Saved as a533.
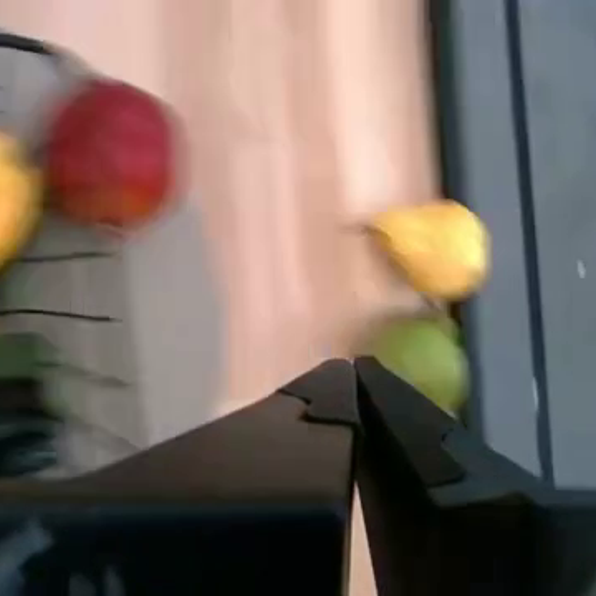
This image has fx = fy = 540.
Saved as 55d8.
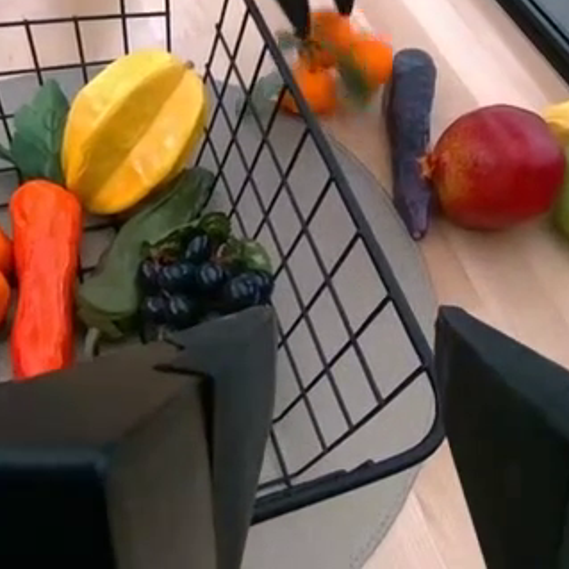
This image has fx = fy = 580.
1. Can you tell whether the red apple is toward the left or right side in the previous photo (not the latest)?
left
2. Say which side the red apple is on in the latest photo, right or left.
right
